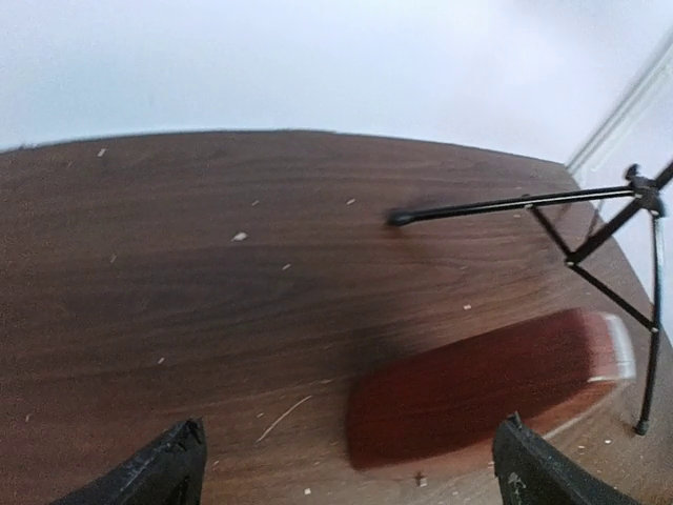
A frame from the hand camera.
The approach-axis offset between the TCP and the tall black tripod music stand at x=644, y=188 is 0.258 meters.
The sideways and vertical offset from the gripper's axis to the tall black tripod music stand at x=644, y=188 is 0.344 meters right and 0.036 meters up.
